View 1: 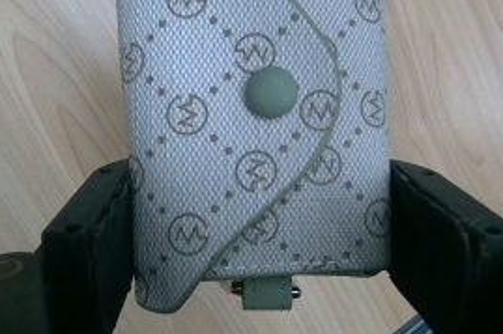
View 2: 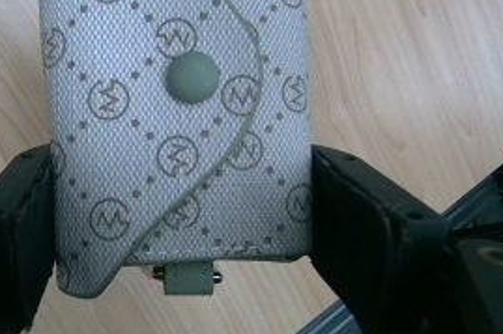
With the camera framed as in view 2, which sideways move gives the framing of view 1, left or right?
left
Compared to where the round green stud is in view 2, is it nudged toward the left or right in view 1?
right
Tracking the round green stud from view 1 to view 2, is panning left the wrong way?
no
